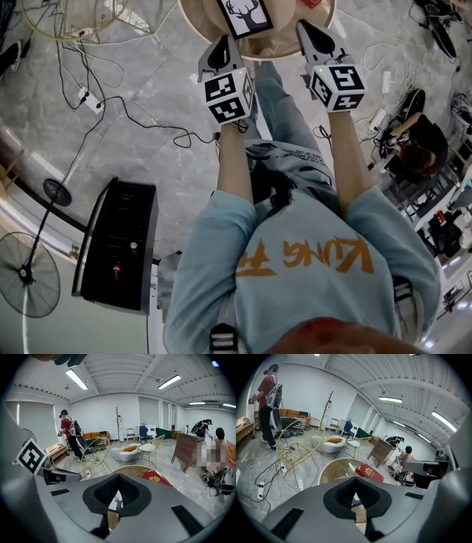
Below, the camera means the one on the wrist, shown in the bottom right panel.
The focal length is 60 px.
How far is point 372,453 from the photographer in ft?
5.41

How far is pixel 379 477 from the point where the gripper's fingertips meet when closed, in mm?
498

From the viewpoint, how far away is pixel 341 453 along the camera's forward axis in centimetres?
144.6

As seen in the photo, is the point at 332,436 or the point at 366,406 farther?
the point at 366,406

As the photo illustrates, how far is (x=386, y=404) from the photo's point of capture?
274.8cm

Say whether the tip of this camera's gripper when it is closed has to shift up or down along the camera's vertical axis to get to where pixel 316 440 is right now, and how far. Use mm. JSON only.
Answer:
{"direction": "up", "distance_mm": 225}

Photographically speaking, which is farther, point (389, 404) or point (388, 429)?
point (388, 429)

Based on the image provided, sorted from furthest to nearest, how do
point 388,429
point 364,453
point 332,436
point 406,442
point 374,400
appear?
point 388,429 → point 406,442 → point 374,400 → point 364,453 → point 332,436

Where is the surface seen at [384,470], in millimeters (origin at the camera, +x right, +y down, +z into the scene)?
(933, 687, 1616)

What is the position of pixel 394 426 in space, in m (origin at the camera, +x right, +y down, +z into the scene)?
(3.743, -2.143, 4.401)

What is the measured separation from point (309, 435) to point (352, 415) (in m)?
2.66

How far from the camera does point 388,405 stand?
2.73 metres

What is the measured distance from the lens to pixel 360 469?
1.653 feet

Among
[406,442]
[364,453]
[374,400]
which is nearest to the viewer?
[364,453]

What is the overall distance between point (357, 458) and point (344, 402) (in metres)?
2.84

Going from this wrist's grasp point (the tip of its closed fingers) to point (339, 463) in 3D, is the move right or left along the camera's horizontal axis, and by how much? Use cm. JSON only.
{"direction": "left", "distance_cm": 17.4}

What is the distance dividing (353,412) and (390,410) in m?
2.67

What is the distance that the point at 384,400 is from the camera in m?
2.46

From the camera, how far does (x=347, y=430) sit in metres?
2.27

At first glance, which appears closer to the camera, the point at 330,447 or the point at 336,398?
the point at 330,447

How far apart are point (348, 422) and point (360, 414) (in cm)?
176.7

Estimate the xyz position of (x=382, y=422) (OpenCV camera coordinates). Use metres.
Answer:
(2.568, -2.500, 4.691)

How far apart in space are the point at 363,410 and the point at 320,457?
12.796 ft

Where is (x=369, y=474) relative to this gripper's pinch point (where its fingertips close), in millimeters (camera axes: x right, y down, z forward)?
(130, 187, 382)

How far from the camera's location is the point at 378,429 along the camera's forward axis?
498.3 centimetres

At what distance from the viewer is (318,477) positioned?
0.69 meters

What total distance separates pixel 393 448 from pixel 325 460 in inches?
63.78
